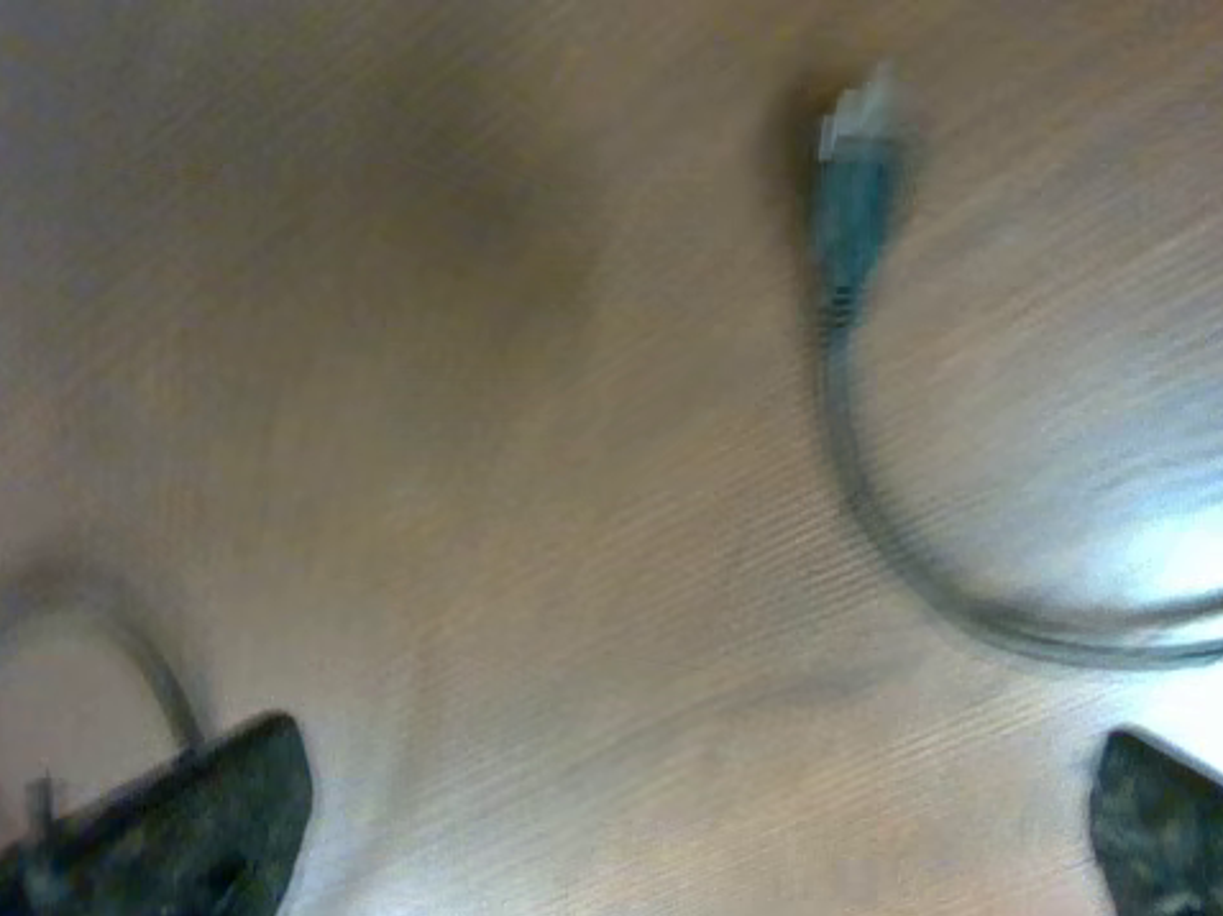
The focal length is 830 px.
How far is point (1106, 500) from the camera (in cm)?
20.4
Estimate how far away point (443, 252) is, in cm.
21.0
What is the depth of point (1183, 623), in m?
0.209
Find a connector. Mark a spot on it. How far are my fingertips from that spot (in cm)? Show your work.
Where the fingertips would meet: at (704, 762), depth: about 9.5 cm
Connector: at (858, 149), depth: about 19.2 cm
Ahead = object depth - fingertip depth = 19.2 - 9.5 = 9.7 cm
Right of the fingertips: about 3.5 cm
Down from the fingertips: about -10.6 cm
Distance = sqrt(ahead^2 + right^2 + down^2) = sqrt(9.7^2 + 3.5^2 + (-10.6)^2) = 14.8 cm
